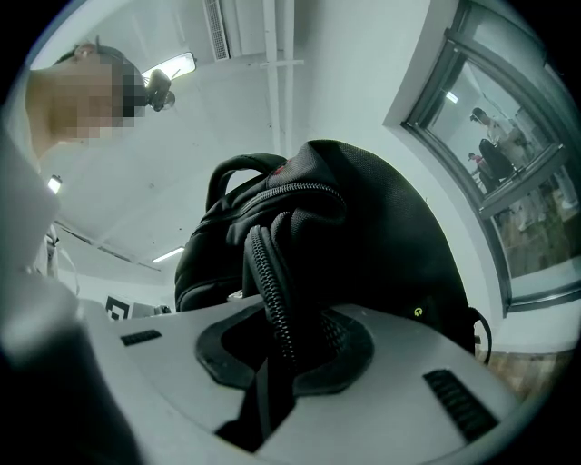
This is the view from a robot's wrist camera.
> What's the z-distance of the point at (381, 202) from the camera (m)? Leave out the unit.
0.11
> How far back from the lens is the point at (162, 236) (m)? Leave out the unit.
2.84
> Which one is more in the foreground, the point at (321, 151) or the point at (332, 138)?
point at (321, 151)
